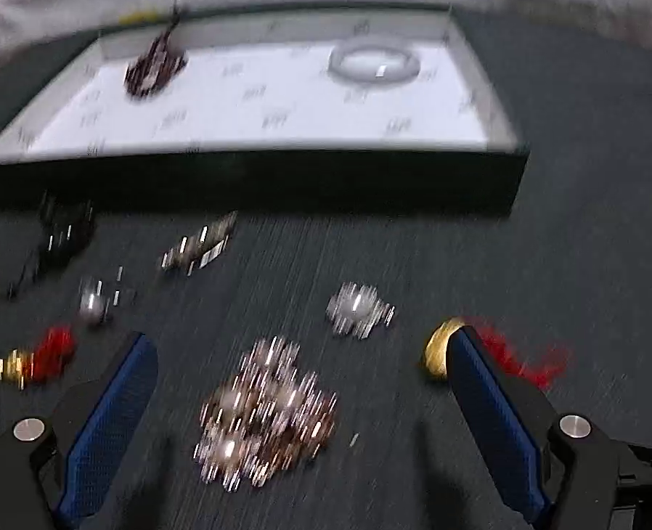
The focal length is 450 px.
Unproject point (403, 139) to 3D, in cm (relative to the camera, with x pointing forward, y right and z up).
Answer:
(24.6, 4.5, 7.1)

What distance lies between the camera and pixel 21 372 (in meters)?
0.151

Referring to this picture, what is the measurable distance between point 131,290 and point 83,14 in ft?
1.980

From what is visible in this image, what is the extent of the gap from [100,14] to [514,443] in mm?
723

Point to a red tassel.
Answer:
(441, 348)

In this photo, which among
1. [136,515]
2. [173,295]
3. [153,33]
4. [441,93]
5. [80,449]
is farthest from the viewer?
[153,33]

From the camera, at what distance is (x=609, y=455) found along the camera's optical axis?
66 millimetres

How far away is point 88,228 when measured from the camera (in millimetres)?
204

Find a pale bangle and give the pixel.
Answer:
(375,62)

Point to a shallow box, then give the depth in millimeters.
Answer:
[506,171], 190 millimeters

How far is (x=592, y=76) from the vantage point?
1.031ft

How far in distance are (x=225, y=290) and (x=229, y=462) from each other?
7.5cm

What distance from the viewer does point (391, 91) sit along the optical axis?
0.928 feet

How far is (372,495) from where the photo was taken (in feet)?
0.422

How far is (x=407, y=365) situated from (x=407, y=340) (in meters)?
0.011

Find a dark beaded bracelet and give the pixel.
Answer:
(150, 71)

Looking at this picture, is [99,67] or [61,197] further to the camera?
[99,67]

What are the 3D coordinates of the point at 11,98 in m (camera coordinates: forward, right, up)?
(0.341, -0.315, 0.160)

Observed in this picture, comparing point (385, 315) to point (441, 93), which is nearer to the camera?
point (385, 315)

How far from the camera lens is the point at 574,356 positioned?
154 millimetres

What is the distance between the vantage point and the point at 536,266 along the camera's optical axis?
0.603ft
